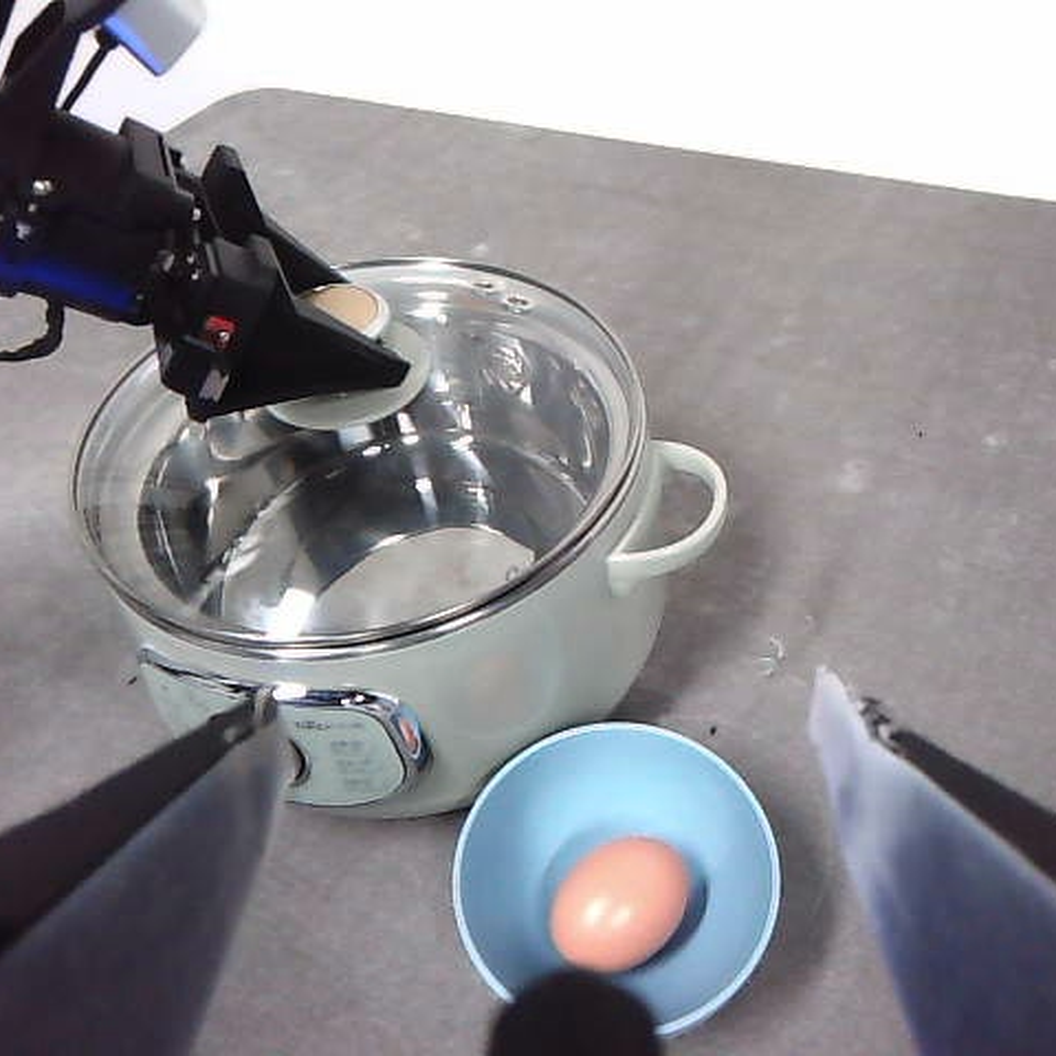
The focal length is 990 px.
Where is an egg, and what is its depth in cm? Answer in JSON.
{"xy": [623, 903], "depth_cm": 37.4}
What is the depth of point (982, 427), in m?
0.57
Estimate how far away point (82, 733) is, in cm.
49.7
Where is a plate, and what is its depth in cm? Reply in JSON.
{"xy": [500, 845], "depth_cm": 39.7}
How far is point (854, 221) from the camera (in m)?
0.74
